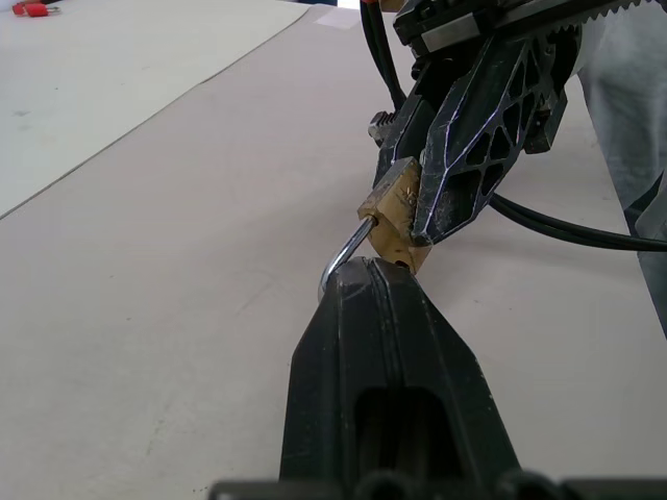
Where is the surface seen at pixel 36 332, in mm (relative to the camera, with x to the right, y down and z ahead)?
(-135, 38, 182)

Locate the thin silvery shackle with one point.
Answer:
[340, 261]

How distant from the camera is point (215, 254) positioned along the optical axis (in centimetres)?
22.4

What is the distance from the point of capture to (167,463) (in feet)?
0.475

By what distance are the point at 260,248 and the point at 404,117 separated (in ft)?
0.412

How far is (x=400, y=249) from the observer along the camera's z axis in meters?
0.109

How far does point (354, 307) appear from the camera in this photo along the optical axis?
0.072m

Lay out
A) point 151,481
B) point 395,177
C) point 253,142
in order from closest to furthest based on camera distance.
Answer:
1. point 395,177
2. point 151,481
3. point 253,142

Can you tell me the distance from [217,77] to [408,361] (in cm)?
42.9

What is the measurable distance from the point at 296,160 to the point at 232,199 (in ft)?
0.203

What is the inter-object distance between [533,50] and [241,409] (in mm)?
159

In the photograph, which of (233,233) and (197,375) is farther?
(233,233)

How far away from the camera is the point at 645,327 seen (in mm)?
195

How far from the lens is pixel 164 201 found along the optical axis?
10.30 inches

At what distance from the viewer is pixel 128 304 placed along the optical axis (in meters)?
0.196

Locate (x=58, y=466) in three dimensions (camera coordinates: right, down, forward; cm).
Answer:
(-9.8, 7.7, 14.2)

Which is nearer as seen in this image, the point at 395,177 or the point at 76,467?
the point at 395,177

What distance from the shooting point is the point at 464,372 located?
0.206 feet
